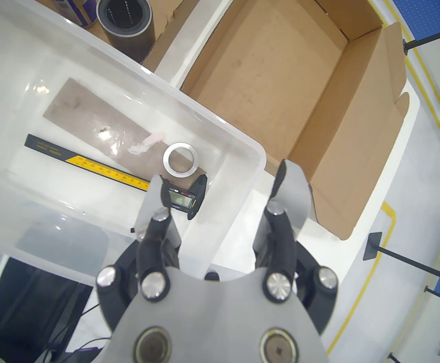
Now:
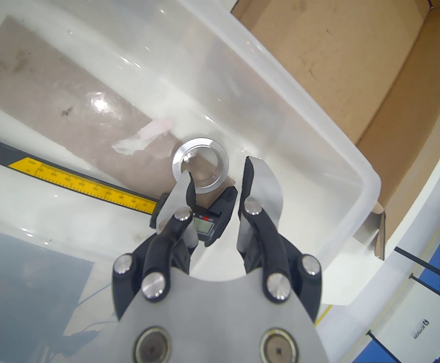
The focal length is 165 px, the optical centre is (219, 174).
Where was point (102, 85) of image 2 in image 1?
[123, 116]
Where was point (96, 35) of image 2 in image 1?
[120, 90]
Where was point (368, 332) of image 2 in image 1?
[390, 355]
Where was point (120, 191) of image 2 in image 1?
[131, 177]
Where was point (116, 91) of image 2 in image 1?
[131, 119]
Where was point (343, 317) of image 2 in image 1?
[359, 339]
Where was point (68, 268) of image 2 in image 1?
[92, 234]
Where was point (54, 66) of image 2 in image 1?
[97, 106]
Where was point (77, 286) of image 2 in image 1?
[97, 250]
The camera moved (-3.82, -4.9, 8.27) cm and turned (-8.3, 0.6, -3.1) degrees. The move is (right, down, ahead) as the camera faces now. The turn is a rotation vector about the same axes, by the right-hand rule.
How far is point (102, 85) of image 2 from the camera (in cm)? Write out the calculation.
Match in image 1: (123, 116)
Lens distortion: too large to triangulate
Estimated depth ≈ 11.4 cm
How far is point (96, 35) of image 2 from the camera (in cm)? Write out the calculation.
Match in image 1: (120, 90)
Lens distortion: too large to triangulate
Estimated depth ≈ 10.3 cm
